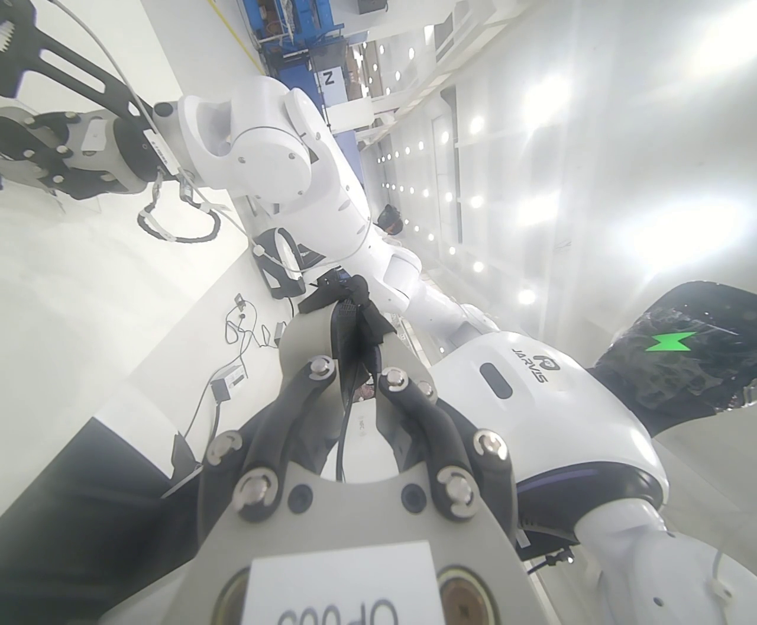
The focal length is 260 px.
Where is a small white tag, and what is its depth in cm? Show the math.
Location: (387, 585)
Edge pixels: (249, 583), (436, 583)
Span in pixels = 436 - 249 = 187 px
Real span: about 3.4 cm
Depth = focal length * real span / span in pixels = 260 * 3.4 / 187 = 4.7 cm
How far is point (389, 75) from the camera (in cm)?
579.4
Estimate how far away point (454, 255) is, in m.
6.07
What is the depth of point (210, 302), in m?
1.70
